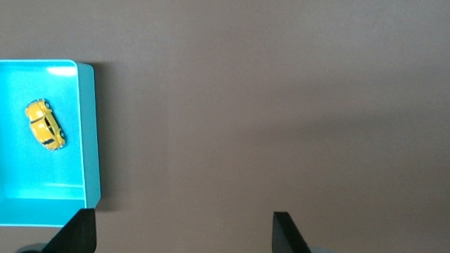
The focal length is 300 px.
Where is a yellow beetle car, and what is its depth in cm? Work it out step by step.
Position in the image: (47, 130)
Edge pixels: (32, 102), (56, 148)
Apparent span = √((56 − 32)² + (148 − 102)²) = 52 px
True span ≈ 10.8 cm
Distance from the camera = focal length × true span / apparent span = 300 × 10.8 / 52 = 62.3 cm
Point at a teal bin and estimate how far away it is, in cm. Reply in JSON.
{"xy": [17, 183], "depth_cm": 67.6}
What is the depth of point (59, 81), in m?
0.638
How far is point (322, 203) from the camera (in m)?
0.669
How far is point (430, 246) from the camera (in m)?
0.681
